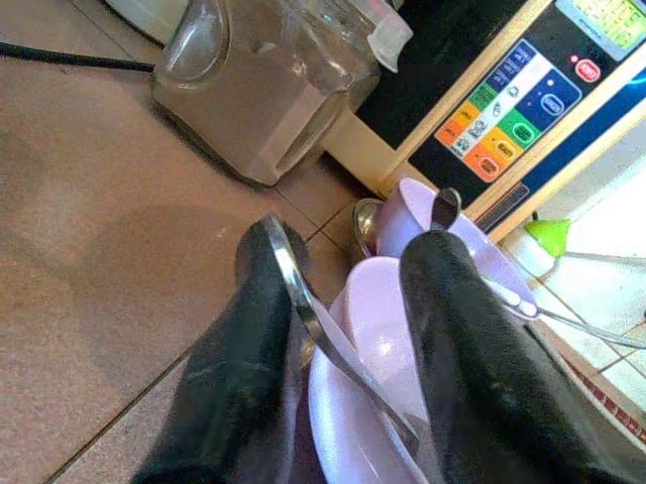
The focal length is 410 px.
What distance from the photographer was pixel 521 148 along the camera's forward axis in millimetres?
345

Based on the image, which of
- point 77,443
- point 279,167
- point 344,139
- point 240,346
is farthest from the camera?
point 344,139

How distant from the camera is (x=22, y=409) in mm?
119

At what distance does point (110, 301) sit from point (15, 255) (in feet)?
0.120

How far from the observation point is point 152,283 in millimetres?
180

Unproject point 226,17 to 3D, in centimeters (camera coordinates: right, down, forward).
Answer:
(-5.8, -13.3, 23.6)

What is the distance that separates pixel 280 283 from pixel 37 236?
5.22 inches

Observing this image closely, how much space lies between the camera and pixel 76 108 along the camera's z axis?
22.9 cm

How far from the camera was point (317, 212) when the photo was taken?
331mm

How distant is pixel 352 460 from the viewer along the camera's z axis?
122mm

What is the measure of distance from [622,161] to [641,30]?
223 millimetres

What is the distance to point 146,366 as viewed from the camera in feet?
0.497

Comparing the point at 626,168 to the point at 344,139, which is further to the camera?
the point at 626,168

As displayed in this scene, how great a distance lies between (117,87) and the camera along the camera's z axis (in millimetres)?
273

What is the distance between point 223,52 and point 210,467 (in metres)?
0.243

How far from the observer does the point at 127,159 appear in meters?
0.228

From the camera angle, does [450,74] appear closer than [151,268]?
No

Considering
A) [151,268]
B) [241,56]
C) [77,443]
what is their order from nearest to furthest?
1. [77,443]
2. [151,268]
3. [241,56]

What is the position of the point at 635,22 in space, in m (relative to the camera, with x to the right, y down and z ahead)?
(0.230, -0.164, 0.297)

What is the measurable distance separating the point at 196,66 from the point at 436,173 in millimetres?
224

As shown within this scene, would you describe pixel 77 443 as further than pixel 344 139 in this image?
No

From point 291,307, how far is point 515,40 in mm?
339

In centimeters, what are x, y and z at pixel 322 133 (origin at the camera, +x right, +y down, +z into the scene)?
(-0.1, -7.7, 28.3)
